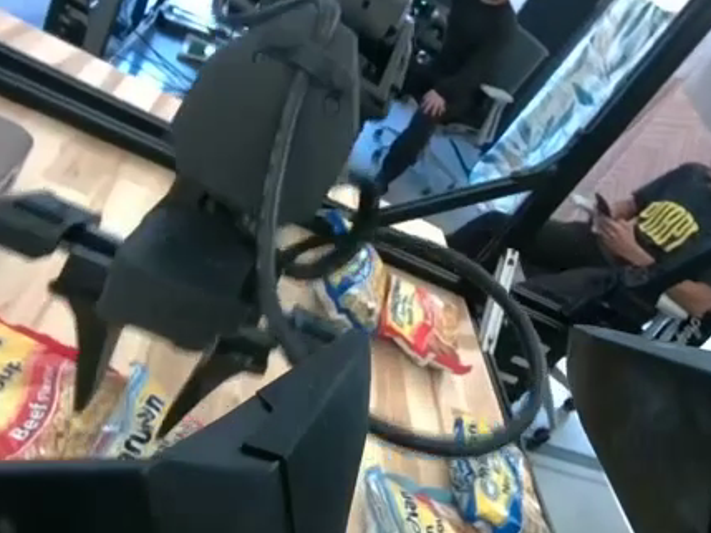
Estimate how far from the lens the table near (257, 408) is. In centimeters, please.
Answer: Close to 7.2 centimeters.
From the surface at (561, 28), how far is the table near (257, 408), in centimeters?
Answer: I get 398.1 centimeters.
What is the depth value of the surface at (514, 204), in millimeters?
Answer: Close to 817 millimeters.
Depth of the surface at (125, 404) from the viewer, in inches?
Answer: 14.0 inches or so.
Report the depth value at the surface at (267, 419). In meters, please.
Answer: Its depth is about 0.069 meters.
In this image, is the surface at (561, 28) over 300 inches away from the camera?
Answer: Nope
